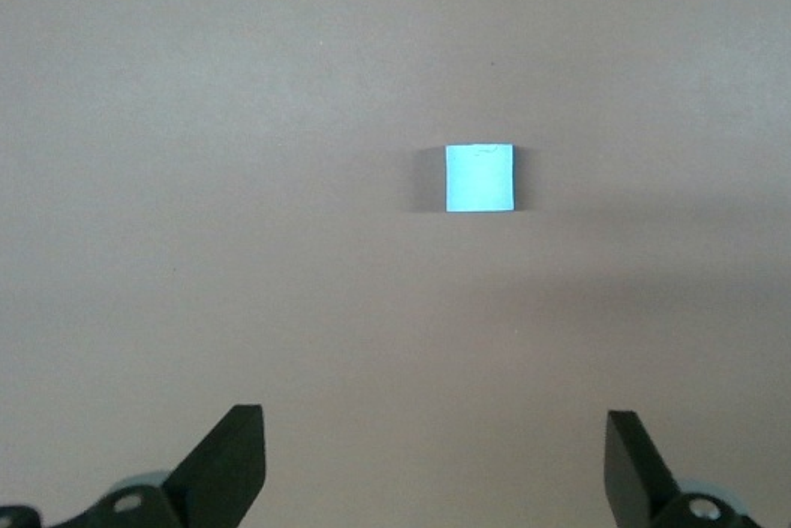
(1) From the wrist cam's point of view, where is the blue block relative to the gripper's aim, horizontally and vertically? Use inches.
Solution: 0.6 inches to the right, then 3.1 inches up
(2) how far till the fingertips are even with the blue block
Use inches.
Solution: 14.6 inches
